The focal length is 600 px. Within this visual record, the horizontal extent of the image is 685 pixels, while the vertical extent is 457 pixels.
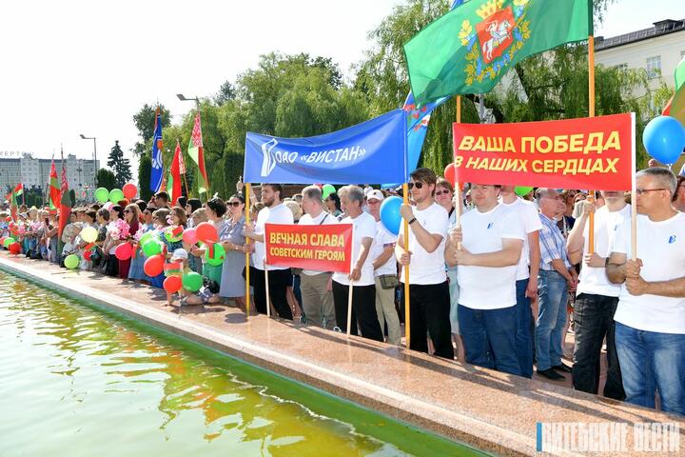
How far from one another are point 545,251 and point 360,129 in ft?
7.69

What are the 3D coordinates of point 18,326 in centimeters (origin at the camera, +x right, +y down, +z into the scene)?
(-492, 148, 915)

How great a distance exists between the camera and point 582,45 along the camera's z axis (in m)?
22.4

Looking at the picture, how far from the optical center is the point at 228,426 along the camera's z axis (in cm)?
502

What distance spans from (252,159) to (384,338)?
300 cm

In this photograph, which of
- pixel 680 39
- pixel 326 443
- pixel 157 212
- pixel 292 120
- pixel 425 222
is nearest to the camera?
pixel 326 443

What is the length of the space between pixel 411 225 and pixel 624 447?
2.54m

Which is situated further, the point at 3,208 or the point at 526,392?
the point at 3,208

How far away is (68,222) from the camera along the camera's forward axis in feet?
51.2

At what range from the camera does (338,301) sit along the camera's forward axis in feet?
23.2

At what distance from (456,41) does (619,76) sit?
19588mm

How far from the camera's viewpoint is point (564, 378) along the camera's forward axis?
5906mm

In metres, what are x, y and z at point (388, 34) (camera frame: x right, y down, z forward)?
(1.84, -7.72, 24.03)

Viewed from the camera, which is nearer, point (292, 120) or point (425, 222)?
point (425, 222)

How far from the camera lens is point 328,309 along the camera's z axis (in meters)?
7.78

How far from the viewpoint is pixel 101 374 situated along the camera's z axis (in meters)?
6.55

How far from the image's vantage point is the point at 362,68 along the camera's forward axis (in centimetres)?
2495

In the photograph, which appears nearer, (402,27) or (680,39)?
(402,27)

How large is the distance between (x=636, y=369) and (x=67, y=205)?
14437 millimetres

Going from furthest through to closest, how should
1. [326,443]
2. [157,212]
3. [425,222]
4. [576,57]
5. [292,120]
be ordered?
[292,120], [576,57], [157,212], [425,222], [326,443]

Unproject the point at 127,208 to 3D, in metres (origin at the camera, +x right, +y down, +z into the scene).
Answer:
(-4.37, -0.42, 12.23)

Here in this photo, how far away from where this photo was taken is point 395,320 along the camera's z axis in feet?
22.5

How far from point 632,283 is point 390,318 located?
338cm
